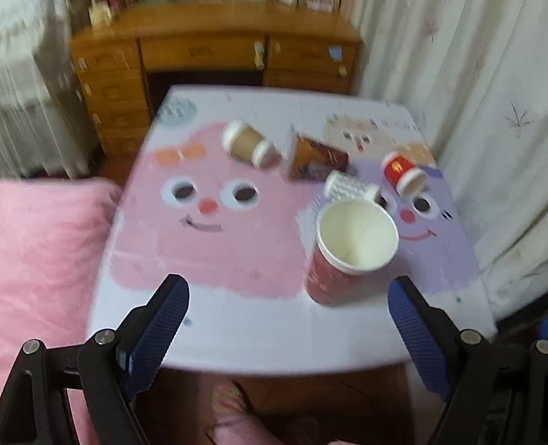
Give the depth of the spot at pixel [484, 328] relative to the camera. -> Along the camera's viewing axis, the spot at pixel [484, 328] is 0.430 m out.
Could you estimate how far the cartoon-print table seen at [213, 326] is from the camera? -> The cartoon-print table seen at [213, 326] sits 0.427 m from the camera.
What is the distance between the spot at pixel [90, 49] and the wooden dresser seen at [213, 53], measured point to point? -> Measured in 3D, the distance from the spot at pixel [90, 49] to the wooden dresser seen at [213, 53] is 0.665 m.
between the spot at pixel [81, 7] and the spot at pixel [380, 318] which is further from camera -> Of the spot at pixel [81, 7] and the spot at pixel [380, 318], the one with the larger depth is the spot at pixel [81, 7].
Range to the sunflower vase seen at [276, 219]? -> I don't see any sunflower vase in this image.
